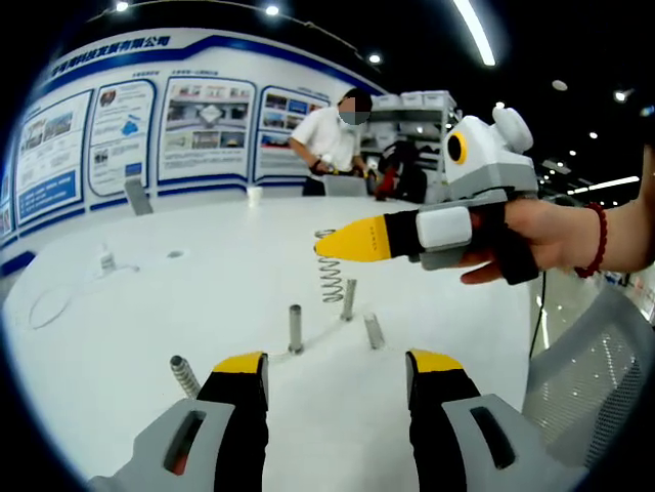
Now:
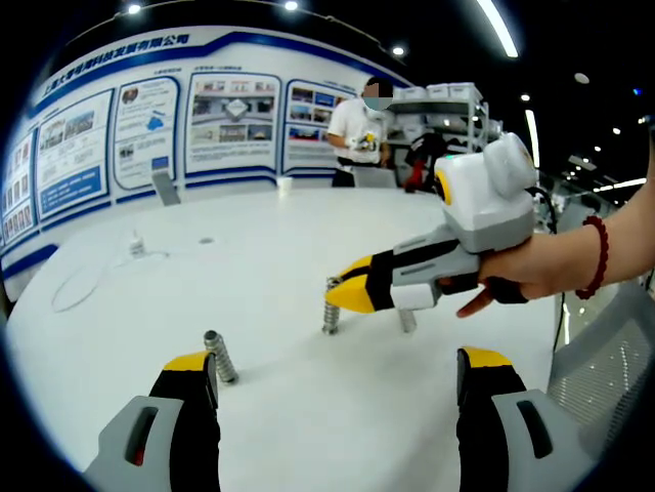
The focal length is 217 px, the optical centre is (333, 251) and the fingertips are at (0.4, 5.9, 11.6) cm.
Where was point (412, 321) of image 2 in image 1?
[380, 337]
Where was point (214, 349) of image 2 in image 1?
[182, 373]
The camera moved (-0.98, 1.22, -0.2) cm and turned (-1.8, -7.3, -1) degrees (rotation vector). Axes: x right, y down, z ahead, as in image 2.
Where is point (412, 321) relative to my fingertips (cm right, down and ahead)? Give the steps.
Same point in image 1: (380, 337)
Lens distortion: small
With the camera's turn undone = (380, 337) rotated by (1.8, 7.3, 1) degrees = (408, 333)
Disparity in y = 333 - 321 = 12 px
Pixels from centre = 333 - 251 = 82 px
Depth = (focal length * move down - pixels from centre * move ahead) / disparity = (217 * 1.22 - 82 * (-0.2)) / 12 = (264.74 - (-16.4)) / 12 = 281.14 / 12 = 23.4 cm
Right of the camera ≈ 9.4 cm
Down from the camera ≈ 8.3 cm
From the fingertips = (right, down, depth) - fingertips = (9.4, 8.3, 23.4) - (0.4, 5.9, 11.6) = (9.0, 2.4, 11.8) cm
Between the fingers? no
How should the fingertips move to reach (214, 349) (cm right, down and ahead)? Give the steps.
Same point in image 1: (182, 373)
Lens distortion: too large to triangulate
Depth ≈ 13.0 cm
Right of the camera ≈ -8.7 cm
Down from the camera ≈ 7.1 cm
From the fingertips = (right, down, depth) - fingertips = (-8.7, 7.1, 13.0) - (0.4, 5.9, 11.6) = (-9.1, 1.2, 1.4) cm
Between the fingers? no
